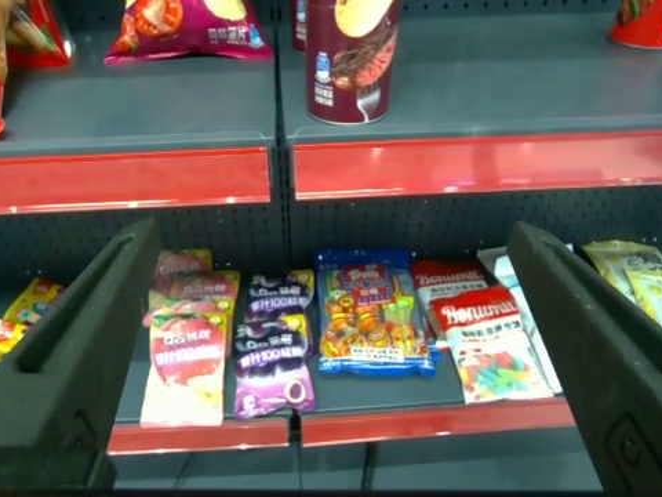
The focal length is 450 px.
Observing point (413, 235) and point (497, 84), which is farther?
point (413, 235)

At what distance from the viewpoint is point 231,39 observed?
444 millimetres

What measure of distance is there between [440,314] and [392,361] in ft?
0.38

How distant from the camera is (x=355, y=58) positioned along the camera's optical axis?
31.3 cm

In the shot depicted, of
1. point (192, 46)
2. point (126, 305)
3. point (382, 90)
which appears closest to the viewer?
point (126, 305)

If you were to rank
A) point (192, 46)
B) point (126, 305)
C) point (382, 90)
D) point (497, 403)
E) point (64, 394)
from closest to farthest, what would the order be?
point (64, 394)
point (126, 305)
point (382, 90)
point (192, 46)
point (497, 403)

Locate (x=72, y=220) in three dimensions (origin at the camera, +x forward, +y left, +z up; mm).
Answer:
(695, 416, 45)

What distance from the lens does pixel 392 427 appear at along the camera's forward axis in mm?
613

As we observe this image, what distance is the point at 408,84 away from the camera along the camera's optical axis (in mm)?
388

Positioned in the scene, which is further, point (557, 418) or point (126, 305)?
point (557, 418)

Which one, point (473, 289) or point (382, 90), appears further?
point (473, 289)

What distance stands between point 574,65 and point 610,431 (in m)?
0.43

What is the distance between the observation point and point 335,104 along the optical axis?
0.33 metres

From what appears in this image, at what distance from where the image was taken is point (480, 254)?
0.81 meters

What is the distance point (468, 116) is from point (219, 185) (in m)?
0.19

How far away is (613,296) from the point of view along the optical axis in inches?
3.79

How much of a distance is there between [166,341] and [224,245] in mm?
198

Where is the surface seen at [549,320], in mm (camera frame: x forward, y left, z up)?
(109, -52, -17)

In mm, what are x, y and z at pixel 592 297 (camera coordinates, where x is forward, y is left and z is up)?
(99, -56, -11)

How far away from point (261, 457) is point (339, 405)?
1.456ft

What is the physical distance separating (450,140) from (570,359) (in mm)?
246

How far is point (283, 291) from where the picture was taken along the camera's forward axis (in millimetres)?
735

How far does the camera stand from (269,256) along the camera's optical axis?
79.2cm
